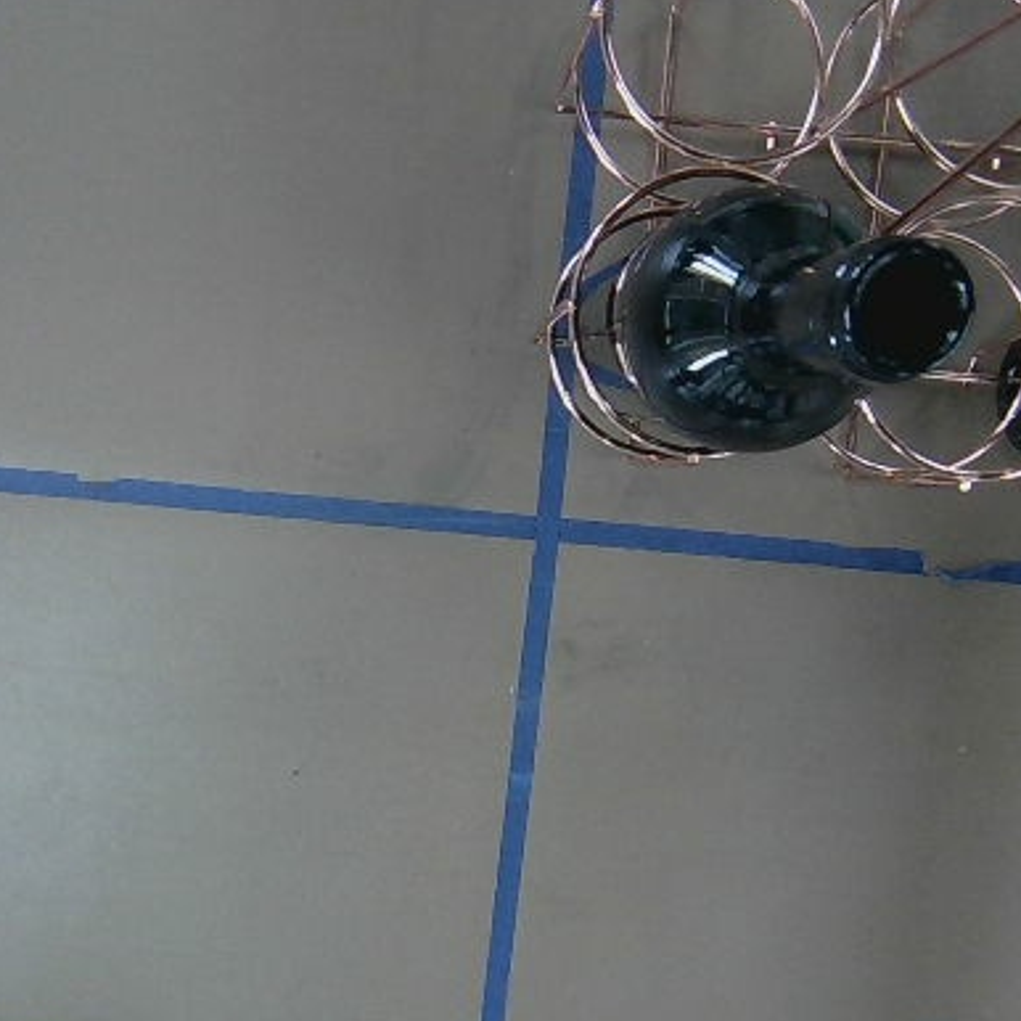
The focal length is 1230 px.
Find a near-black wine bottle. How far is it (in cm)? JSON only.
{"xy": [757, 308], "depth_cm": 29.5}
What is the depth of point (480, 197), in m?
0.481
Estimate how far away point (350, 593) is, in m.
0.499
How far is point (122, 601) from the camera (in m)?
0.499
